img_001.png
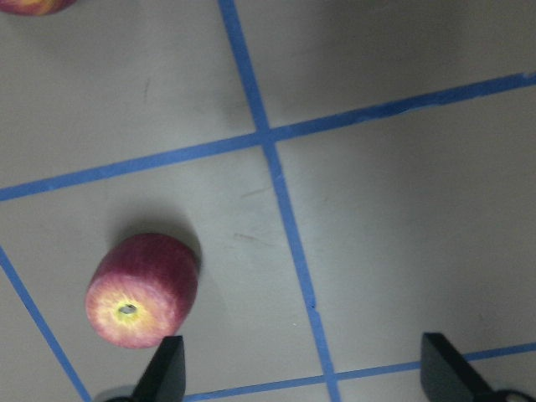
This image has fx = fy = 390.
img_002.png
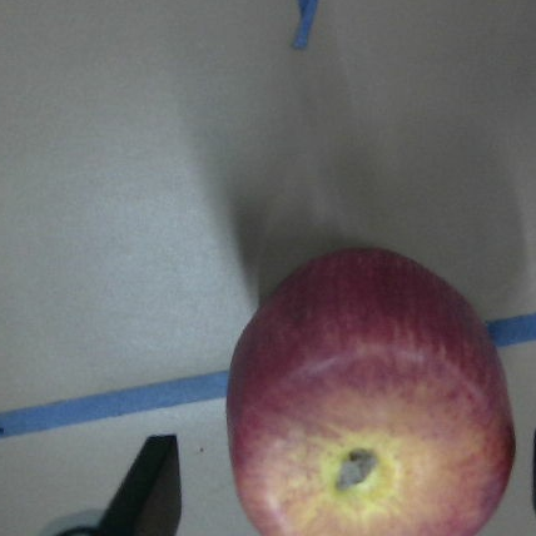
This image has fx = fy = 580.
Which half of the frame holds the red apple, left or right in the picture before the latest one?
left
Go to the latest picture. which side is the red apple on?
right
